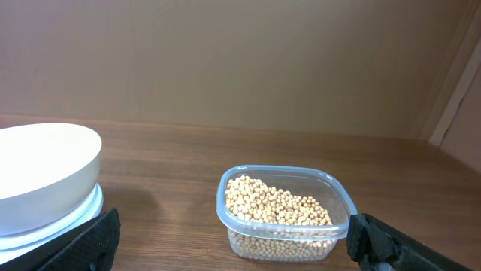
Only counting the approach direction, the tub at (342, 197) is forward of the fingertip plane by 6.7 inches.
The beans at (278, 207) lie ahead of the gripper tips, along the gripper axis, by 6.7 inches.
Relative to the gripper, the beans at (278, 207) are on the right.
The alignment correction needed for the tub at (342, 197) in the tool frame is 5.0 inches right and 4.9 inches down.
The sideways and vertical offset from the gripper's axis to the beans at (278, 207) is 2.0 inches right and 5.5 inches down.
